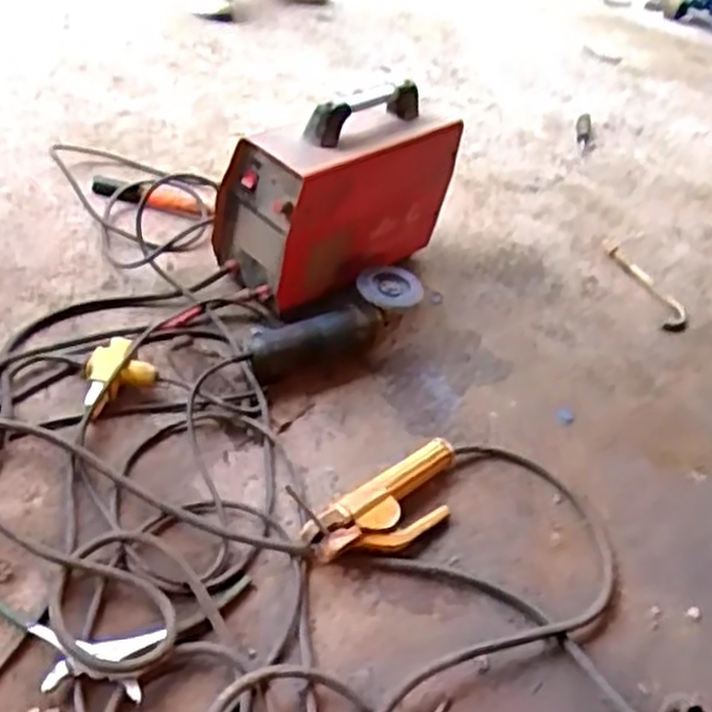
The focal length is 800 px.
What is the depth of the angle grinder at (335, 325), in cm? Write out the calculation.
Opposite edges: (252, 367), (419, 279)
True size ≈ 26.6 cm
Size in pixels = sqrt((419 - 252)^2 + (367 - 279)^2) = 189 px
Distance from the camera = focal length * true size / size in pixels = 800 * 26.6 / 189 = 112.6 cm
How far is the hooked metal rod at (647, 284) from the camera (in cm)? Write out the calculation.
Opposite edges: (610, 240), (679, 332)
True size ≈ 20.0 cm
Size in pixels = sqrt((679 - 610)^2 + (332 - 240)^2) = 115 px
Distance from the camera = focal length * true size / size in pixels = 800 * 20.0 / 115 = 139.1 cm
